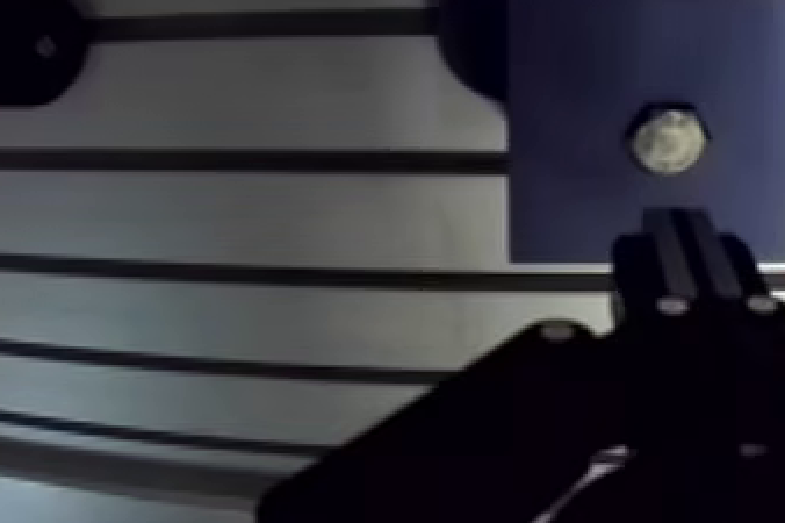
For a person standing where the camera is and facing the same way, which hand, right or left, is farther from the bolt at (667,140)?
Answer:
left
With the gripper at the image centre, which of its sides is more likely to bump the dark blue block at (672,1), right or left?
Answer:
right
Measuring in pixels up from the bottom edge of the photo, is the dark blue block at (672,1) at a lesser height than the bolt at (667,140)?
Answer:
no
